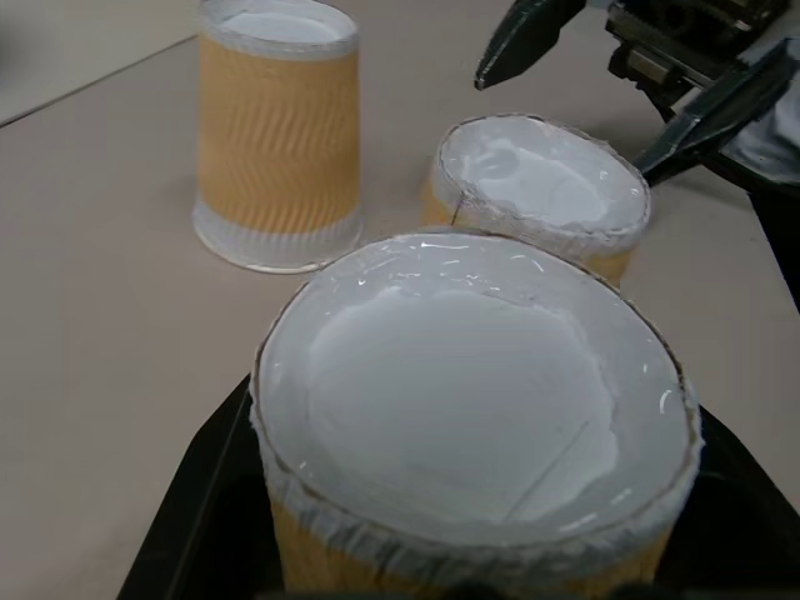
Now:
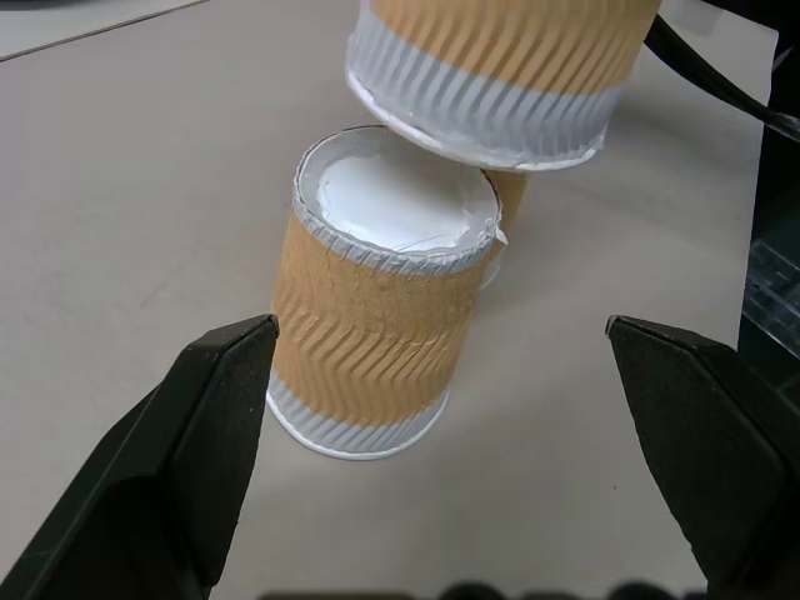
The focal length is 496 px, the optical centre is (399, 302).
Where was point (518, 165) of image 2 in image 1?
moved
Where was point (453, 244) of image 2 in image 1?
moved
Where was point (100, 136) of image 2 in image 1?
out of view
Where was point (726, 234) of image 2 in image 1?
[748, 265]
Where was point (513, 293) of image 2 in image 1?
hidden
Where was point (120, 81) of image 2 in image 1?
out of view
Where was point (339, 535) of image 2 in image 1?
out of view
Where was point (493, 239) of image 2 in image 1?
moved
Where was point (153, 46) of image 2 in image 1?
[20, 153]
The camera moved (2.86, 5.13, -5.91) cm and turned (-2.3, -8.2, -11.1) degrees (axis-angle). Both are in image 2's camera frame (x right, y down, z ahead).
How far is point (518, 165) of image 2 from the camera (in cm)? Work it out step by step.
In image 1: it moved, so can't triangulate
Estimated depth ≈ 11.5 cm
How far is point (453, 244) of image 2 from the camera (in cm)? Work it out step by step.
In image 1: it moved, so can't triangulate
Estimated depth ≈ 11.7 cm
